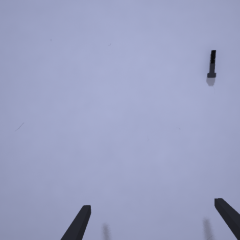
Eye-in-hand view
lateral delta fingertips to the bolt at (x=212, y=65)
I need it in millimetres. Just about 48 millimetres to the right.
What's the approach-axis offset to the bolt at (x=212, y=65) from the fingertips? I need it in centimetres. Roughly 2.6 centimetres.
